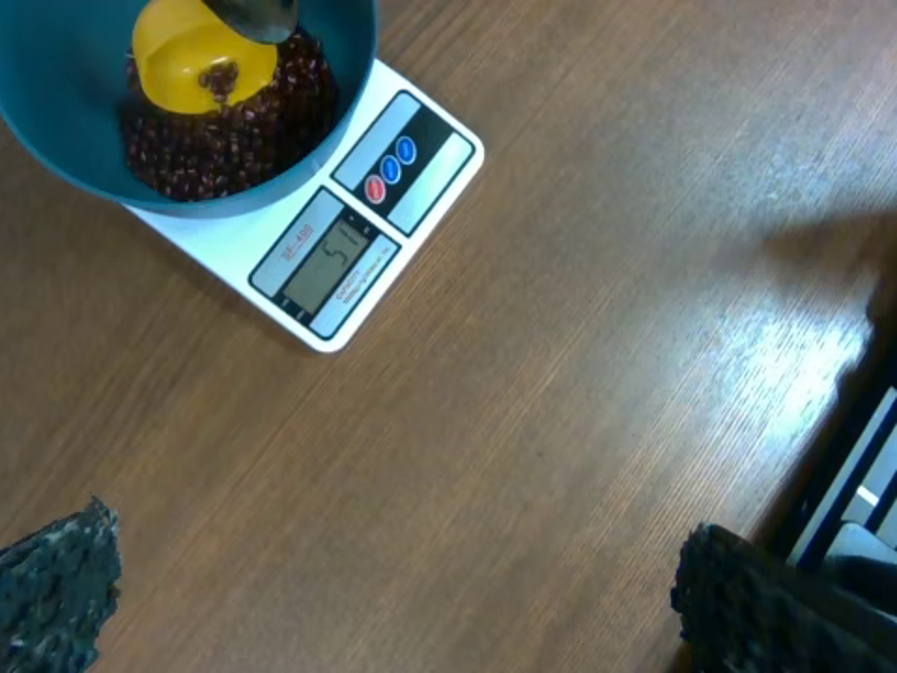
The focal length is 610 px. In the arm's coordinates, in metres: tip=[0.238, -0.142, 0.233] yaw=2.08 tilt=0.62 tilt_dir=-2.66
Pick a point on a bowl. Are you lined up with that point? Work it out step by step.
Bowl: at (53, 40)
Spot straight below the gripper: (396, 471)
Error right in the image ≈ -0.168 m
Error up in the image ≈ 0.204 m
Image right, in the arm's axes = (cos(yaw), sin(yaw)) = (cos(2.08), sin(2.08)) = (-0.487, 0.873)
Image up, in the arm's axes = (-sin(yaw), cos(yaw)) = (-0.873, -0.487)
Move = error right * image right + error up * image up = -0.168 * (-0.487, 0.873) + 0.204 * (-0.873, -0.487) = (-0.096, -0.246) m
Target = tip + move = (0.238, -0.142) + (-0.096, -0.246) = (0.142, -0.388) m
Distance to move = sqrt((-0.096)^2 + (-0.246)^2) = 0.264 m
Lined up (within 0.02 m)? 0.264 >= 0.02, so no
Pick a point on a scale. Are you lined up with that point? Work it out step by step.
Scale: at (314, 253)
Spot straight below the gripper: (396, 471)
Error right in the image ≈ -0.045 m
Error up in the image ≈ 0.116 m
Image right, in the arm's axes = (cos(yaw), sin(yaw)) = (cos(2.08), sin(2.08)) = (-0.487, 0.873)
Image up, in the arm's axes = (-sin(yaw), cos(yaw)) = (-0.873, -0.487)
Move = error right * image right + error up * image up = -0.045 * (-0.487, 0.873) + 0.116 * (-0.873, -0.487) = (-0.079, -0.096) m
Target = tip + move = (0.238, -0.142) + (-0.079, -0.096) = (0.159, -0.238) m
Distance to move = sqrt((-0.079)^2 + (-0.096)^2) = 0.124 m
Lined up (within 0.02 m)? 0.124 >= 0.02, so no
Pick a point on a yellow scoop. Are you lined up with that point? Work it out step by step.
Yellow scoop: at (185, 43)
Spot straight below the gripper: (396, 471)
Error right in the image ≈ -0.095 m
Error up in the image ≈ 0.188 m
Image right, in the arm's axes = (cos(yaw), sin(yaw)) = (cos(2.08), sin(2.08)) = (-0.487, 0.873)
Image up, in the arm's axes = (-sin(yaw), cos(yaw)) = (-0.873, -0.487)
Move = error right * image right + error up * image up = -0.095 * (-0.487, 0.873) + 0.188 * (-0.873, -0.487) = (-0.118, -0.174) m
Target = tip + move = (0.238, -0.142) + (-0.118, -0.174) = (0.120, -0.316) m
Distance to move = sqrt((-0.118)^2 + (-0.174)^2) = 0.210 m
Lined up (within 0.02 m)? 0.210 >= 0.02, so no
